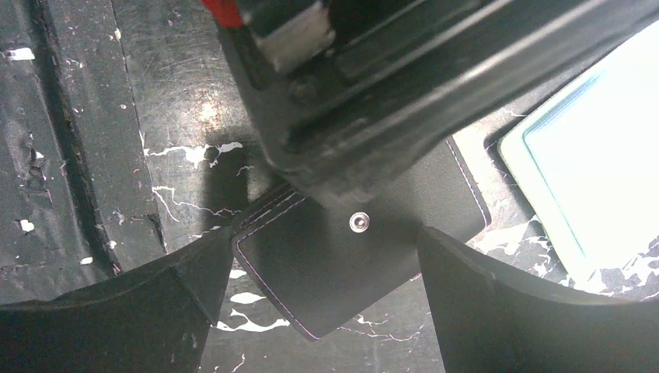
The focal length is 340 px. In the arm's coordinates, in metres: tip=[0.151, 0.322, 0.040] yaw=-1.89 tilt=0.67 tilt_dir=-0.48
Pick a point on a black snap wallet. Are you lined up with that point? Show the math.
Black snap wallet: at (326, 256)
Going straight down, the gripper lands at: (325, 233)
Offset right in the picture ≈ 0.000 m
Offset up in the picture ≈ -0.009 m
Picture right, in the arm's axes = (cos(yaw), sin(yaw)) = (cos(-1.89), sin(-1.89)) = (-0.314, -0.949)
Picture up, in the arm's axes = (-sin(yaw), cos(yaw)) = (0.949, -0.314)
Move = offset right × picture right + offset up × picture up = 0.000 × (-0.314, -0.949) + (-0.009) × (0.949, -0.314) = (-0.009, 0.003) m
Target = tip + move = (0.151, 0.322) + (-0.009, 0.003) = (0.142, 0.325) m
Distance to move = √((-0.009)² + 0.003²) = 0.009 m
Lined up (within 0.02 m)? 0.009 < 0.02, so yes
